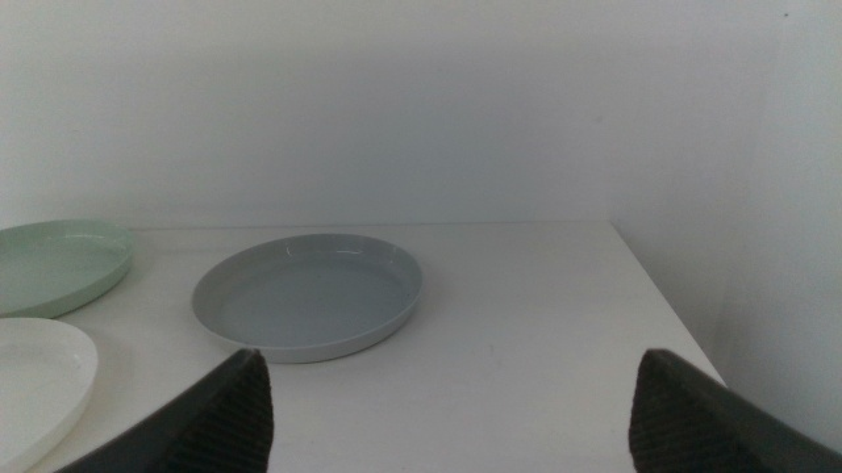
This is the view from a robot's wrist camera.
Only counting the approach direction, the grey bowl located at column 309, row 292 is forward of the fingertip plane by 36.9 cm.
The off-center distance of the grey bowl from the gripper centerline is 10.3 cm to the left.
